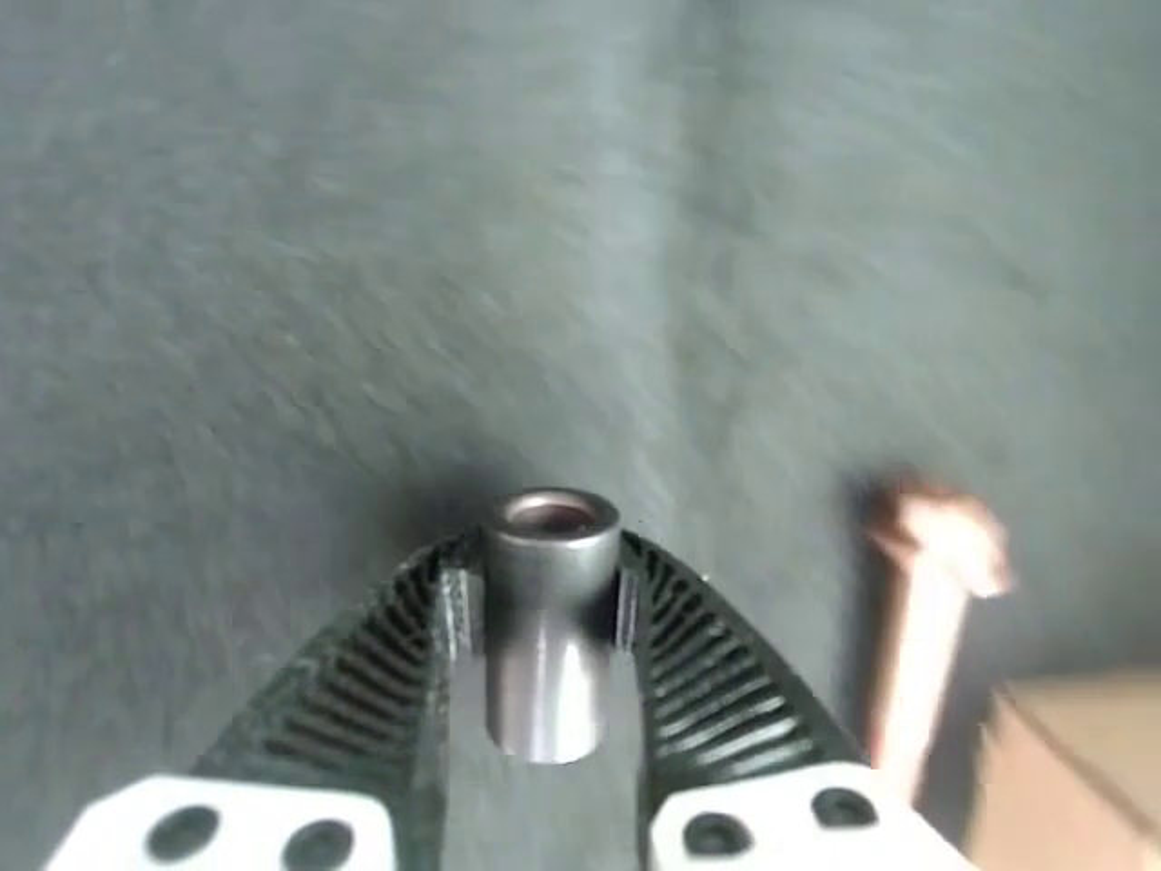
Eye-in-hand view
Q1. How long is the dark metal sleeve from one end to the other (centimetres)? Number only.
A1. 4.3

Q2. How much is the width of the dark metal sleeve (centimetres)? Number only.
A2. 1.9

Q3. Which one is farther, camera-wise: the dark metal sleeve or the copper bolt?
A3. copper bolt

